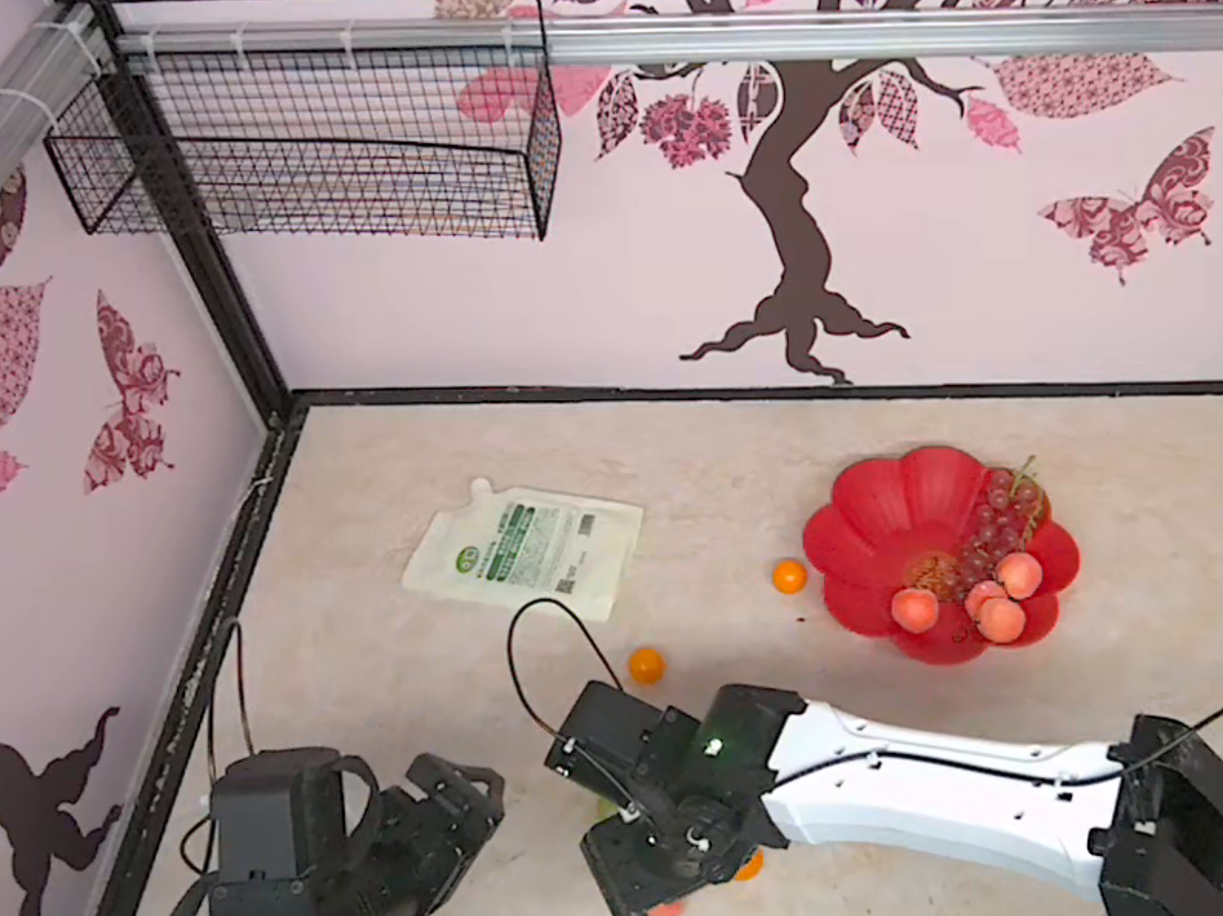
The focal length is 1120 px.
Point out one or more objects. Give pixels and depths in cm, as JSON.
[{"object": "peach", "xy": [1020, 575], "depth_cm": 103.1}, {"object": "purple grape bunch", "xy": [1012, 505], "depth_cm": 105.8}]
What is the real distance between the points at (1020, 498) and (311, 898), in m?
0.719
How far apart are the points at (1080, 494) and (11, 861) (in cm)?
98.6
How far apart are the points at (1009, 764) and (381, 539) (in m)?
0.773
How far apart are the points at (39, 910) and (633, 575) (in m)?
0.549
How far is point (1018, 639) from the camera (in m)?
0.989
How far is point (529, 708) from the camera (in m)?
0.651
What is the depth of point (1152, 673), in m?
1.025
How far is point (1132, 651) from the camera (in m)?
1.035
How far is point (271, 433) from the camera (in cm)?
126.0
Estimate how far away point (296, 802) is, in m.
0.560
